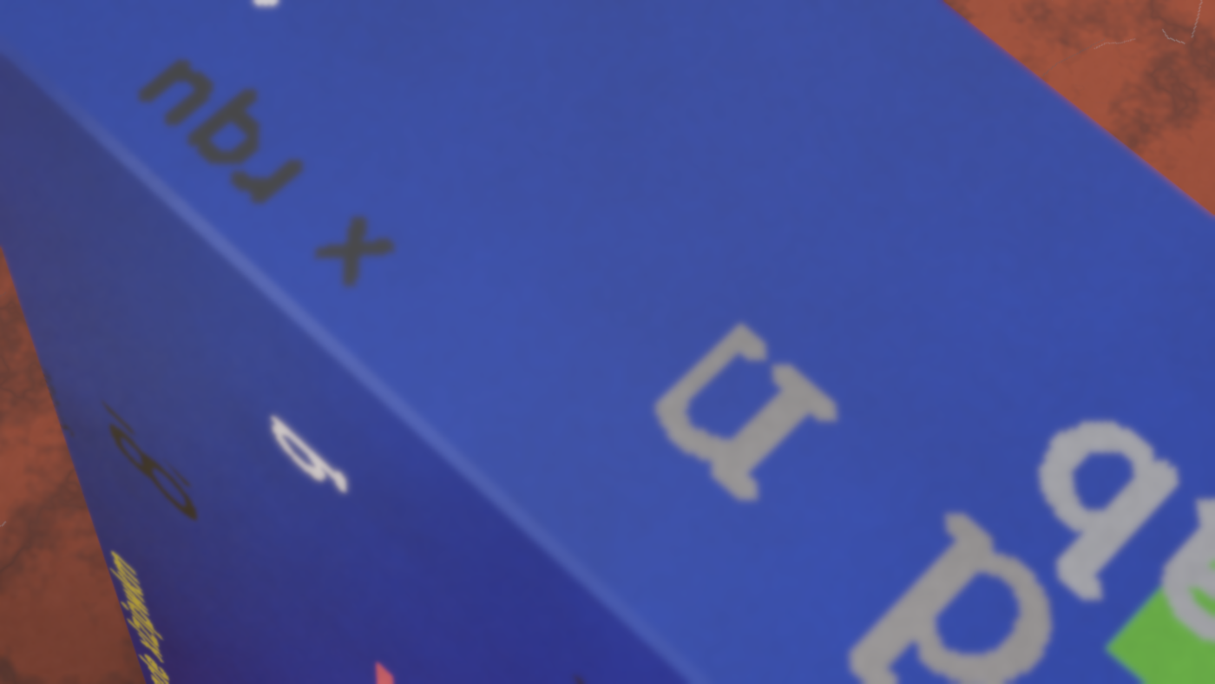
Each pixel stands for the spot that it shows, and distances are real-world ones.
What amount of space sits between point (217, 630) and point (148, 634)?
0.129 feet

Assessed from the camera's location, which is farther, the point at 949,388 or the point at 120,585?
the point at 120,585

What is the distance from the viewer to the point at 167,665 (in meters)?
0.326

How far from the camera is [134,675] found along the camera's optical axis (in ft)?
1.486

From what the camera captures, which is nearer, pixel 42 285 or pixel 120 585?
pixel 42 285

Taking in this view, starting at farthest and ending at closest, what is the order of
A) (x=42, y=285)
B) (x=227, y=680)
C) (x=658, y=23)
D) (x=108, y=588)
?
(x=108, y=588), (x=227, y=680), (x=42, y=285), (x=658, y=23)

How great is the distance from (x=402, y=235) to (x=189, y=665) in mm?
145

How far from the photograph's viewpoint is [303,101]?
187 mm

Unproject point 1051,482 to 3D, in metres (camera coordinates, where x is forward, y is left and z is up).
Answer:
(0.177, -0.032, -0.010)

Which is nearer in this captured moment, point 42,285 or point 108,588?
point 42,285

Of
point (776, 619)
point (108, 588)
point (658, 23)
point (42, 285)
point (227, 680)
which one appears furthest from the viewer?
point (108, 588)

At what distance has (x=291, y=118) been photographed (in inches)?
7.33

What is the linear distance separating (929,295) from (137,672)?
0.980 ft

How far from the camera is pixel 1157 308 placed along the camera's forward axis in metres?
0.184

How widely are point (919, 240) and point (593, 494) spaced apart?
32 mm

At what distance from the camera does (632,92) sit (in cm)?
18.9

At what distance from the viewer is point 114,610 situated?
1.503 feet

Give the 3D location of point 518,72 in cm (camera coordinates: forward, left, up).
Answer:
(18.9, 0.7, 2.1)

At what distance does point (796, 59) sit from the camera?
0.191 meters

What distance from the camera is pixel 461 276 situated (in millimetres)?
181

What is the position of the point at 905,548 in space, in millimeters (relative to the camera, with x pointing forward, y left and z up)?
(174, -21, -14)
